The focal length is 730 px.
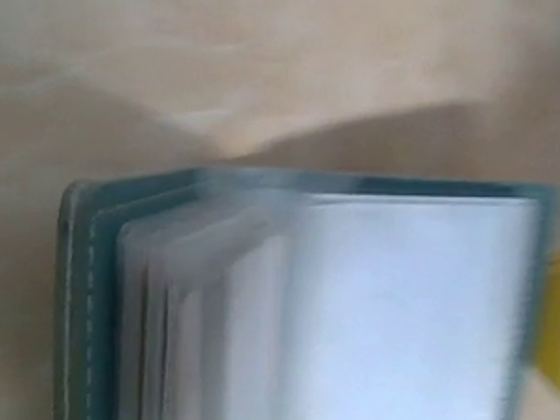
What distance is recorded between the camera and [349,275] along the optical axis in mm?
152

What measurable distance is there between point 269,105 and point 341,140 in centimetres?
2.4

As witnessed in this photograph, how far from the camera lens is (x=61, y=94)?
0.404ft

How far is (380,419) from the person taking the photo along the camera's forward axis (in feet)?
0.54

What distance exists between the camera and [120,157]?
133 millimetres

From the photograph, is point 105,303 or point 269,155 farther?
point 269,155

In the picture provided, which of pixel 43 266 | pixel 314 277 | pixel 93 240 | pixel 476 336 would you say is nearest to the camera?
pixel 93 240

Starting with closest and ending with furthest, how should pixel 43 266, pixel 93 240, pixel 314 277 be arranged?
pixel 93 240, pixel 43 266, pixel 314 277

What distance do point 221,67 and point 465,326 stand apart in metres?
0.08

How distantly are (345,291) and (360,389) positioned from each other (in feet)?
0.08

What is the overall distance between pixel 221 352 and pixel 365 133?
0.273 ft

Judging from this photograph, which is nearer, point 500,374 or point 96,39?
point 96,39

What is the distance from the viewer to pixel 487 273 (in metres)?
0.17

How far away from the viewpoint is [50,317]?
127 millimetres

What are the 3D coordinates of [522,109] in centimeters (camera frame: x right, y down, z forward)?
(7.5, -3.1, 22.5)

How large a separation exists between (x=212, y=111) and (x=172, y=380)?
6.2 cm

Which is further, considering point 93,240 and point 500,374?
point 500,374

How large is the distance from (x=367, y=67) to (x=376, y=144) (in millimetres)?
19

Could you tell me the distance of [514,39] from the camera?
217mm

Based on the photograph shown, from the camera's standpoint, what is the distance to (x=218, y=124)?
14.7 cm

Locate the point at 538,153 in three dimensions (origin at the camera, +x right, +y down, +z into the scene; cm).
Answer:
(8.4, -1.8, 23.6)

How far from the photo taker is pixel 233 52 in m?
0.15

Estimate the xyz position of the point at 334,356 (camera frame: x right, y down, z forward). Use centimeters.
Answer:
(1.2, 3.1, 15.4)
